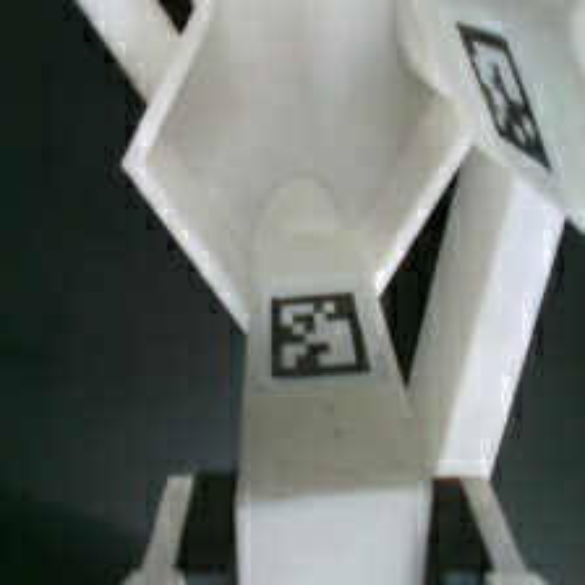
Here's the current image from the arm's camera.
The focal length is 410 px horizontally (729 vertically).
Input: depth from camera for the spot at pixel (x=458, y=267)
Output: Around 5.9 in.
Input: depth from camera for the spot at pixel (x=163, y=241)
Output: Around 5.9 in.
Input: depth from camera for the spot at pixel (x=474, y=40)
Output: Around 3.6 in.
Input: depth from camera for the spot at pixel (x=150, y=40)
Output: Around 4.7 in.
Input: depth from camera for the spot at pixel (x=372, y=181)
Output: Around 6.0 in.
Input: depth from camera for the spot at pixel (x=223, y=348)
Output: Around 6.4 in.
